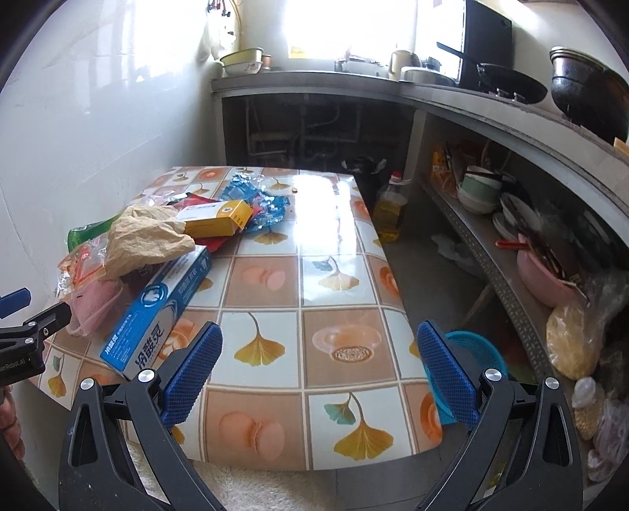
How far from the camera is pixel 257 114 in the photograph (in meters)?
1.349

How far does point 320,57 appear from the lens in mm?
1190

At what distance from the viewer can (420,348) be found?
0.341ft

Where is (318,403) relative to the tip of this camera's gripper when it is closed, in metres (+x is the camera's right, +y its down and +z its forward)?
(-0.004, 0.093, 0.061)

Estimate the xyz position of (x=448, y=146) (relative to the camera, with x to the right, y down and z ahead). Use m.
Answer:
(0.540, -0.479, 0.850)

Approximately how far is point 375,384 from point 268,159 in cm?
162.2

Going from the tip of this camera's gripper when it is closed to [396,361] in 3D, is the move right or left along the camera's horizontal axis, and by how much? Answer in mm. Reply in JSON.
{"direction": "right", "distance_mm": 77}

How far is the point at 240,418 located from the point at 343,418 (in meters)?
0.091

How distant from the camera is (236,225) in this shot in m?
0.333

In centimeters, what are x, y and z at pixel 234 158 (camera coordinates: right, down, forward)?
(-51.4, -59.3, 127.7)

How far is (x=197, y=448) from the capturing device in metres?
0.144

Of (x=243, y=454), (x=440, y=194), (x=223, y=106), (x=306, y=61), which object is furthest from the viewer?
(x=306, y=61)

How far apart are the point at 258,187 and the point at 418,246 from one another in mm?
909

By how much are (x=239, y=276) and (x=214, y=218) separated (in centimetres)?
9.7

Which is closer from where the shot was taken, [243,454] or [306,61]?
[243,454]

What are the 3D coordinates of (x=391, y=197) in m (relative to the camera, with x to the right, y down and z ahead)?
(0.319, -0.279, 1.049)

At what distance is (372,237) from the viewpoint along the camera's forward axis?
1.315 feet

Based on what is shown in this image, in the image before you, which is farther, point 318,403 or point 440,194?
point 440,194

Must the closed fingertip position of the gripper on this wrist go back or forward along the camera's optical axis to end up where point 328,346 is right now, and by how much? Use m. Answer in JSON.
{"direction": "forward", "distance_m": 0.107}

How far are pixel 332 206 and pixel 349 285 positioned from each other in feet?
0.680

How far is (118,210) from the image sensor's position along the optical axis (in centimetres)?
45.8

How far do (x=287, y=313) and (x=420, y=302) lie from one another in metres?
0.756

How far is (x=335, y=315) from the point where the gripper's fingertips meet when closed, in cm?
14.2

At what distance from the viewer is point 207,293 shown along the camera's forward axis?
280mm

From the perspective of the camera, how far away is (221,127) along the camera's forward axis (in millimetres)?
1036

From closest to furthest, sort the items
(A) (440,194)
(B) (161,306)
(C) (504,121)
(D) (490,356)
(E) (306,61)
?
(B) (161,306) < (C) (504,121) < (D) (490,356) < (A) (440,194) < (E) (306,61)

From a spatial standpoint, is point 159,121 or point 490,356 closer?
point 490,356
